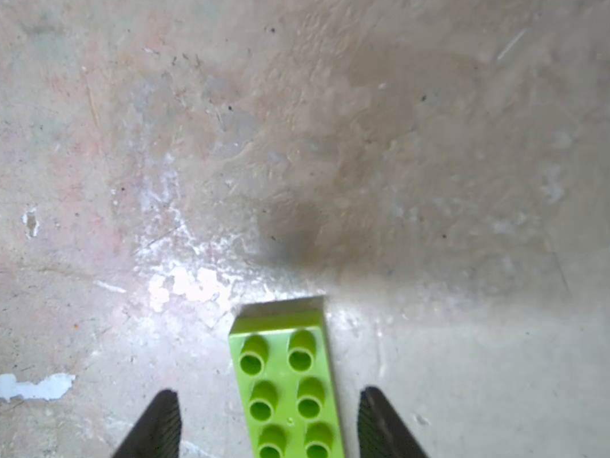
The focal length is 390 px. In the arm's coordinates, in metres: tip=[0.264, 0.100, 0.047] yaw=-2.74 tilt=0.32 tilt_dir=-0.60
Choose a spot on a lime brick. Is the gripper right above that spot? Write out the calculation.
Lime brick: at (288, 419)
Spot straight below the gripper: (283, 344)
Offset right in the picture ≈ 0.002 m
Offset up in the picture ≈ -0.027 m
Picture right, in the arm's axes = (cos(yaw), sin(yaw)) = (cos(-2.74), sin(-2.74)) = (-0.920, -0.391)
Picture up, in the arm's axes = (-sin(yaw), cos(yaw)) = (0.391, -0.920)
Move = offset right × picture right + offset up × picture up = 0.002 × (-0.920, -0.391) + (-0.027) × (0.391, -0.920) = (-0.012, 0.024) m
Target = tip + move = (0.264, 0.100) + (-0.012, 0.024) = (0.252, 0.124) m
Distance to move = √((-0.012)² + 0.024²) = 0.027 m
Lined up (within 0.02 m)? 0.027 ≥ 0.02, so no
